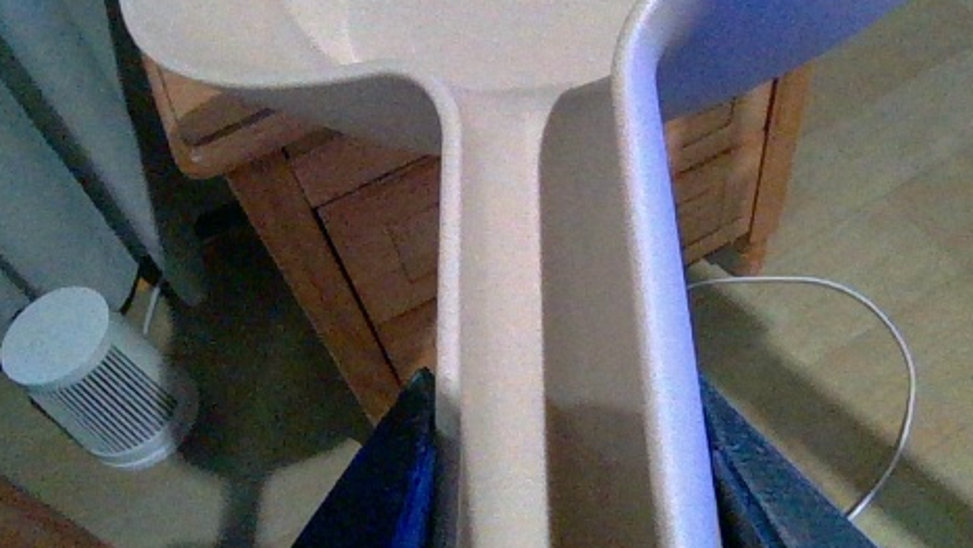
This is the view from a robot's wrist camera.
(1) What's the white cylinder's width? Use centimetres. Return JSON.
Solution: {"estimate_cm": 10.9}
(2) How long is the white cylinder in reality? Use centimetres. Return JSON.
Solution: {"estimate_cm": 20.6}
